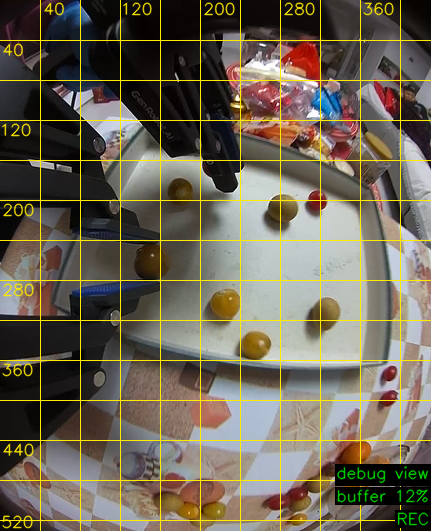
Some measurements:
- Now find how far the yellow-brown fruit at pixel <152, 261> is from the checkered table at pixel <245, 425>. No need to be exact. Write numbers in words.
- fifteen centimetres
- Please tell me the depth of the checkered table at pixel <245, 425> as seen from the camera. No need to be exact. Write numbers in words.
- twelve centimetres
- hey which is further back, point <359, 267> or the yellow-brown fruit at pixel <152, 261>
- point <359, 267>
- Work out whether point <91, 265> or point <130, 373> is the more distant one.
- point <91, 265>
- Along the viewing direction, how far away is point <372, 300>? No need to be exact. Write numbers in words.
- sixteen centimetres
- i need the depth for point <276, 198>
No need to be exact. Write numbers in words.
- seventeen centimetres
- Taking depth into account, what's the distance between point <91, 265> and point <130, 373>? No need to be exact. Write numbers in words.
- ten centimetres
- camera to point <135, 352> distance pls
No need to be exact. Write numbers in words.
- fourteen centimetres
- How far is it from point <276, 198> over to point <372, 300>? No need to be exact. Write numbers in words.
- fifteen centimetres
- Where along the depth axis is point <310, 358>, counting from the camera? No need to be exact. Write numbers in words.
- fifteen centimetres
